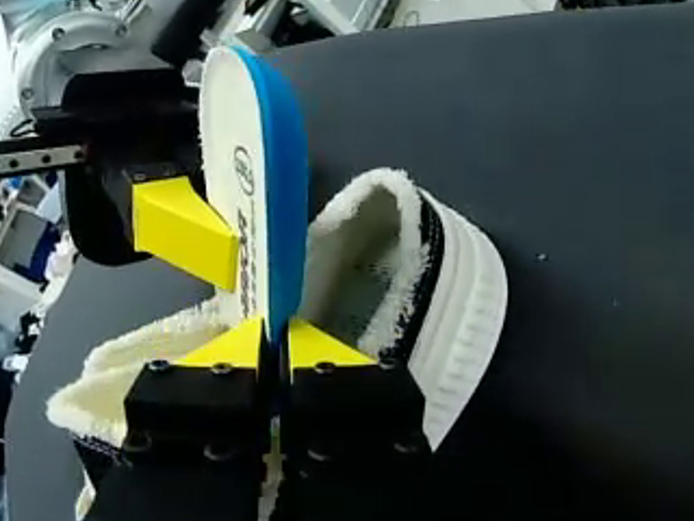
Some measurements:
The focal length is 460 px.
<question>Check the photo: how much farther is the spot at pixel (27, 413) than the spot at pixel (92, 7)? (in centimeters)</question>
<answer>25.9</answer>
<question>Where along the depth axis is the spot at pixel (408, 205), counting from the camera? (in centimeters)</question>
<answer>13.0</answer>
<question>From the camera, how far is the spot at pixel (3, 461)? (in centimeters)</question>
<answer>237.4</answer>
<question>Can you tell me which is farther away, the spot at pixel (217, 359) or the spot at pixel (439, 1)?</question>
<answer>spot at pixel (439, 1)</answer>
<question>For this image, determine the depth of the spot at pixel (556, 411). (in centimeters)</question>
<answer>13.5</answer>
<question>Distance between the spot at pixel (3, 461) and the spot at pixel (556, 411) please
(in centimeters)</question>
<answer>360.8</answer>
